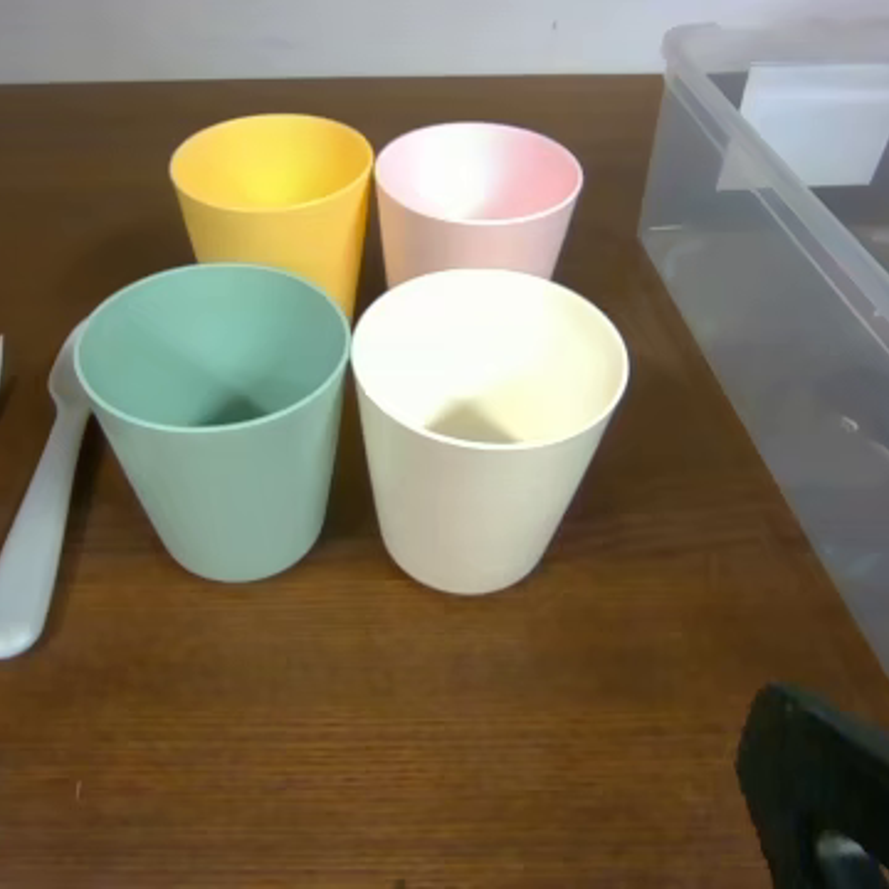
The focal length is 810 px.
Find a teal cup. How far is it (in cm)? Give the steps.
Pixel: (213, 344)
Edges: (184, 566), (222, 264)
Apparent span = sqrt((222 - 184)^2 + (566 - 264)^2) = 304 px
True span: about 9.8 cm
Distance from the camera = focal length * true span / apparent span = 810 * 9.8 / 304 = 26.1 cm
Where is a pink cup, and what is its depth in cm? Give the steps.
Pixel: (477, 181)
Edges: (378, 207), (577, 194)
Apparent span = sqrt((577 - 378)^2 + (207 - 194)^2) = 199 px
True span: about 7.4 cm
Distance from the camera = focal length * true span / apparent span = 810 * 7.4 / 199 = 30.1 cm
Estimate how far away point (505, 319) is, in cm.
25.3
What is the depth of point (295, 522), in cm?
25.3
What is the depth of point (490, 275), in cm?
24.6
